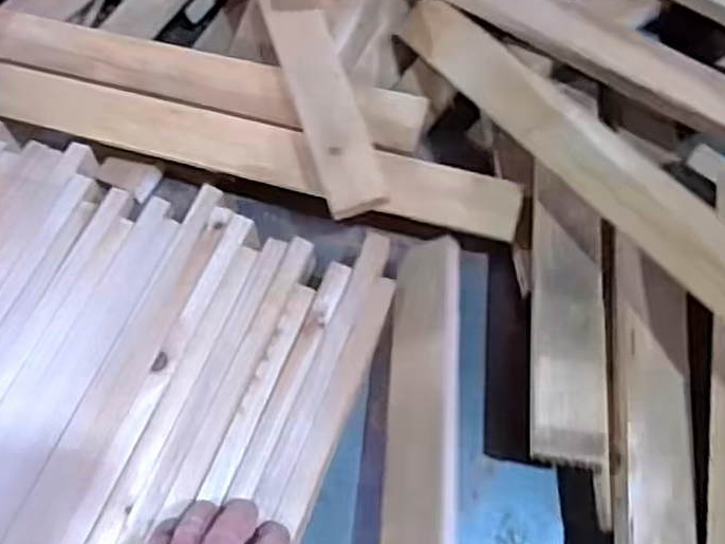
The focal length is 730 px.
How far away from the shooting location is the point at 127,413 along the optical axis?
548mm

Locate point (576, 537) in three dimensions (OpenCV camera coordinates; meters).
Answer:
(0.158, 0.198, 0.561)

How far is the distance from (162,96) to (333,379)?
0.306m

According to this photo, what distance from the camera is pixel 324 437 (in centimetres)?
54.9

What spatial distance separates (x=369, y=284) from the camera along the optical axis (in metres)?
0.602

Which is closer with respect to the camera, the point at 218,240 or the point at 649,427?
the point at 649,427

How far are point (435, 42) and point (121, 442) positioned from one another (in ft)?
1.420

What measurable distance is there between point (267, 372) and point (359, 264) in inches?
4.63

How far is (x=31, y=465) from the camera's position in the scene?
1.727ft

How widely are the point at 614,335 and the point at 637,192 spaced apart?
10.9 centimetres

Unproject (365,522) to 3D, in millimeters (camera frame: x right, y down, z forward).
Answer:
(1, 193, 566)

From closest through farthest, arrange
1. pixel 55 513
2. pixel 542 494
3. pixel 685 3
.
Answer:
pixel 55 513 → pixel 542 494 → pixel 685 3

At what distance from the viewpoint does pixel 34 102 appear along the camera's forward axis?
2.205 feet

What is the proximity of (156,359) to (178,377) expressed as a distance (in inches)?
0.95

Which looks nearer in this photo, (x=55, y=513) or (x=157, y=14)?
(x=55, y=513)

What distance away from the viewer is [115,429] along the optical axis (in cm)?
54.2

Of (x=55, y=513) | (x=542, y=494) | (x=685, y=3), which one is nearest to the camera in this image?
(x=55, y=513)

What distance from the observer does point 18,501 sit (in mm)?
515

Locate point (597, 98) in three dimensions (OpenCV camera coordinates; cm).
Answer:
(20.8, -15.5, 68.0)

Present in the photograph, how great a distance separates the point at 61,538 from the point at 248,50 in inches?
17.66

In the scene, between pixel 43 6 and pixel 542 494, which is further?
pixel 43 6

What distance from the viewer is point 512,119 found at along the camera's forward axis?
24.81 inches

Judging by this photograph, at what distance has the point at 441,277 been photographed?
601mm
